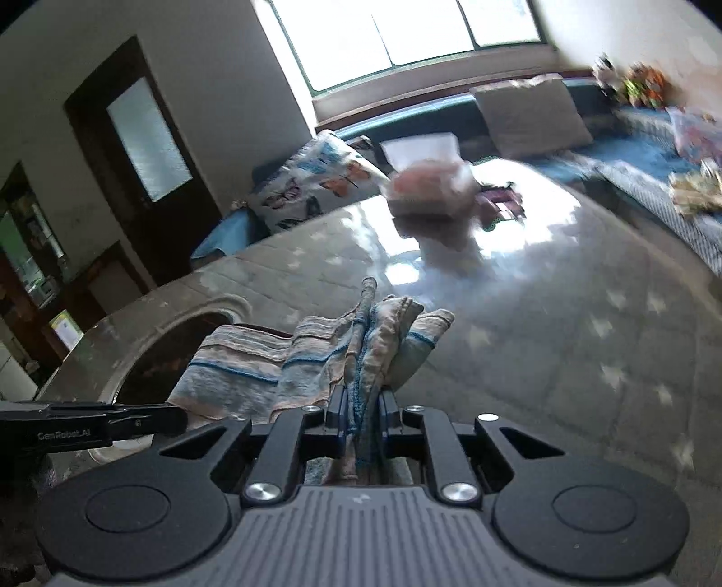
(1) Camera distance of the point at (284, 471)? Use a full sentence.
Solution: The distance between the camera and the point at (284, 471) comes out to 0.063 m.
(2) What's the range from the camera to the point at (472, 72)? Use a full sentence.
Solution: Along the camera's viewing axis, the point at (472, 72) is 1.972 m out.
(3) What distance is there between the point at (299, 267) and the point at (472, 72)? Use a full sentence.
Solution: The point at (299, 267) and the point at (472, 72) are 2.493 m apart.
(4) Which is further off, the point at (435, 421) or the point at (503, 188)? Use a full sentence.
Solution: Ranking the point at (435, 421) and the point at (503, 188) by depth, the farther comes out as the point at (503, 188).
(5) From where the camera sits, does the point at (143, 163) lie nearer than the point at (299, 267)? True or false?
Solution: false
(6) From the camera, how far is the point at (84, 324)? Use a full sentence.
Solution: In this image, the depth of the point at (84, 324) is roughly 2.498 m.
